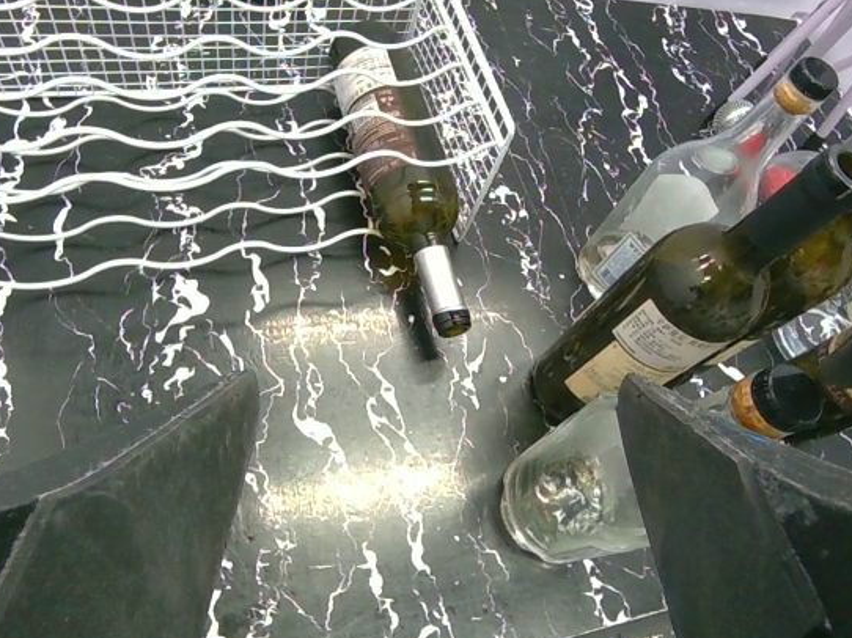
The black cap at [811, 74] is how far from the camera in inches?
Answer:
14.7 inches.
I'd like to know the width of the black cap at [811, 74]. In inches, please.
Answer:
1.2 inches.
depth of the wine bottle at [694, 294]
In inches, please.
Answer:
13.6 inches.
